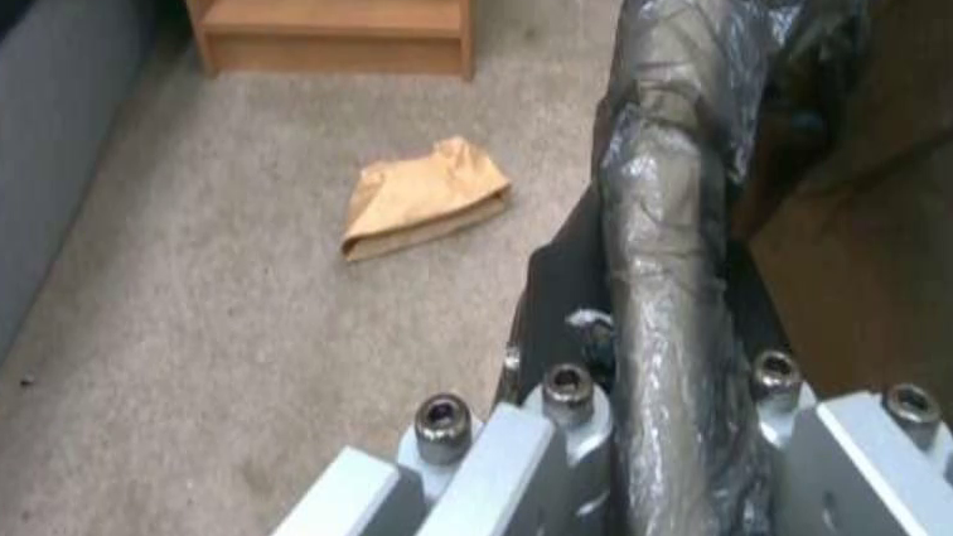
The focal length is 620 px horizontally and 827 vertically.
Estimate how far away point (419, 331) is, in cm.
65.3
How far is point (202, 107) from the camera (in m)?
0.854
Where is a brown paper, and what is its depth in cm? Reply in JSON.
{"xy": [417, 201], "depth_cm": 70.4}
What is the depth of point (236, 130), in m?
0.830
